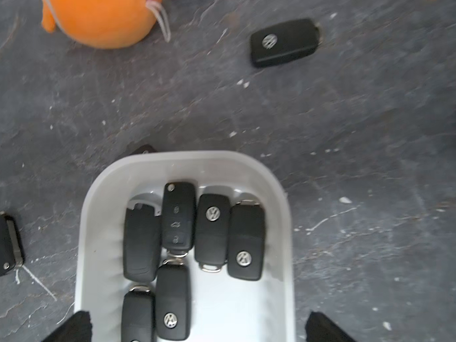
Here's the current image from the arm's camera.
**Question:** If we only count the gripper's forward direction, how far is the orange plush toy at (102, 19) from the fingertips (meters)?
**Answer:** approximately 0.181 meters

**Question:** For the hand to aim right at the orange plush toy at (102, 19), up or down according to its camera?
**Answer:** up

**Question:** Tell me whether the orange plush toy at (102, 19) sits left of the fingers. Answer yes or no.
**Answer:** yes

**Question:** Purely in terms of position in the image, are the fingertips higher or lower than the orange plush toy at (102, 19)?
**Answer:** lower

